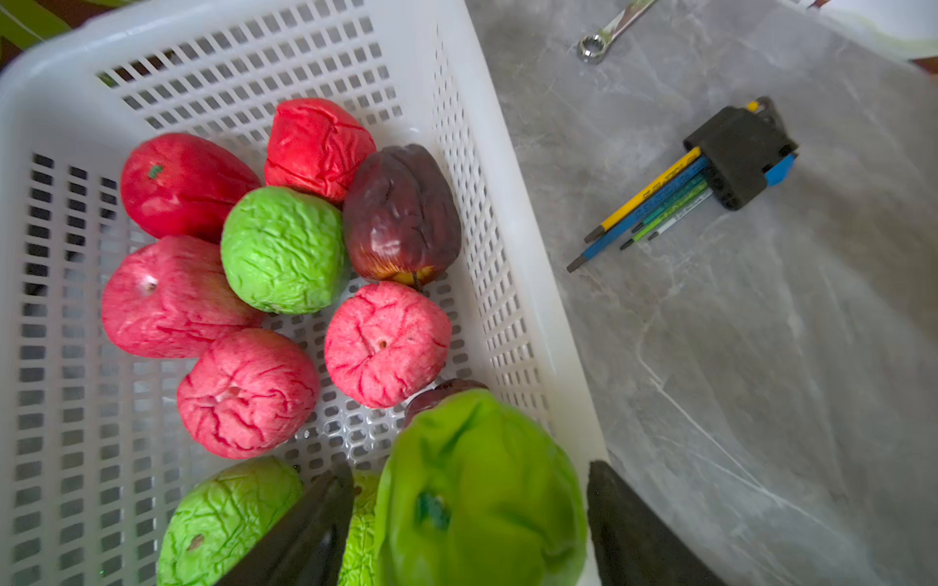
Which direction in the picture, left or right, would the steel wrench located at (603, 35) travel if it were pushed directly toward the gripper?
left
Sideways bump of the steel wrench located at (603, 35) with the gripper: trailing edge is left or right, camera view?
left
